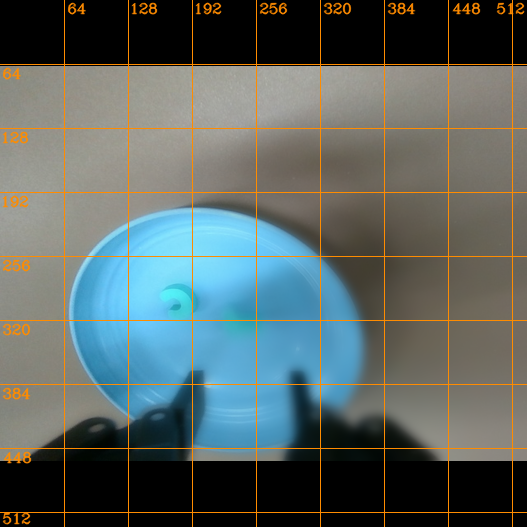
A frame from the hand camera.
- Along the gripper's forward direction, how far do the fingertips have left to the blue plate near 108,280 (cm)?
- 5.1 centimeters.
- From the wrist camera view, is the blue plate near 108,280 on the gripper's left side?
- Yes.
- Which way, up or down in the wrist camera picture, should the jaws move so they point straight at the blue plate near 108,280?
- Up.
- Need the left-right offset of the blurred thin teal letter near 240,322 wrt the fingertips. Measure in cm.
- Left 0.7 centimeters.
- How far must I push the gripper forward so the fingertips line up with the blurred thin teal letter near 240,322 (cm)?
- 6.1 centimeters.
